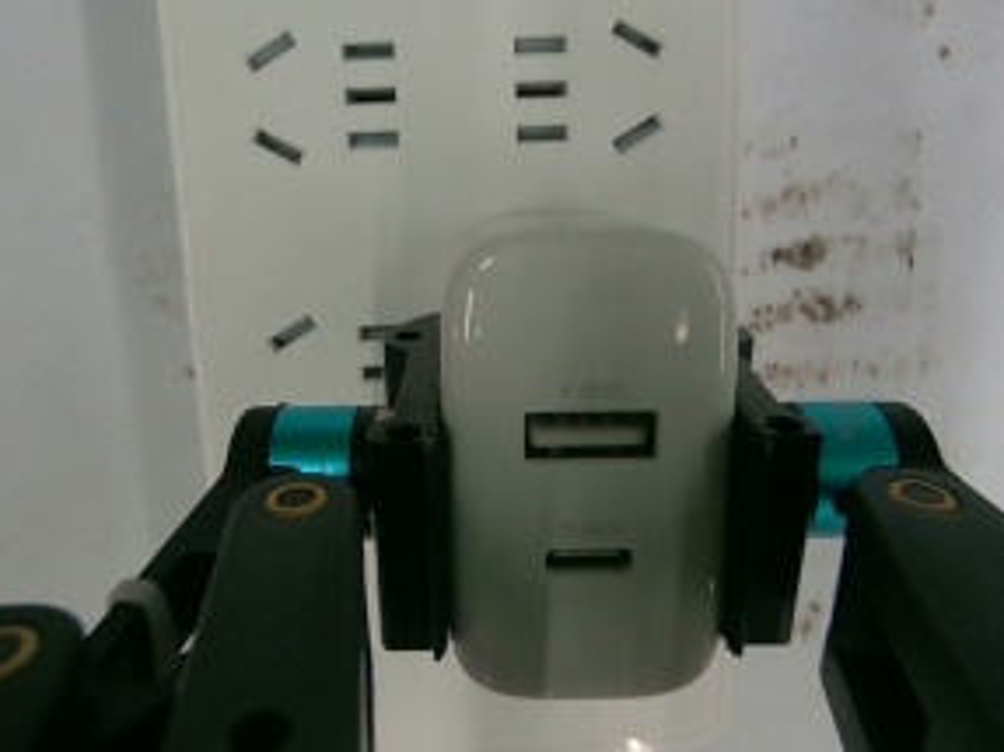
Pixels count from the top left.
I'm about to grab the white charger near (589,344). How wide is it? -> 3.0cm
